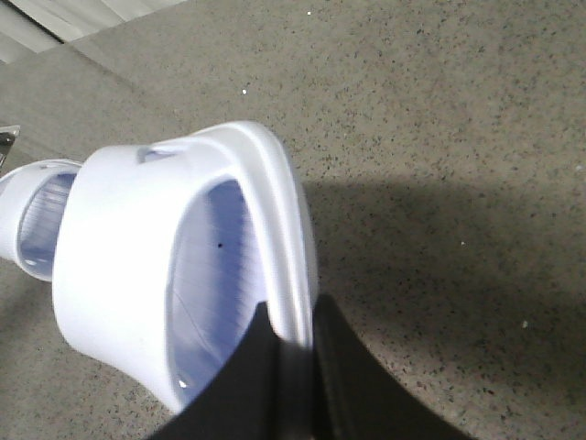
Which of the spot at [479, 245] or the spot at [179, 351] is the shorter distance from the camera? Answer: spot at [179, 351]
Does the spot at [474, 52] lie farther from the camera than the spot at [398, 421]? Return a boolean. Answer: true
Which has the larger distance to the camera, the spot at [164, 125] or the spot at [475, 318]? Answer: spot at [164, 125]
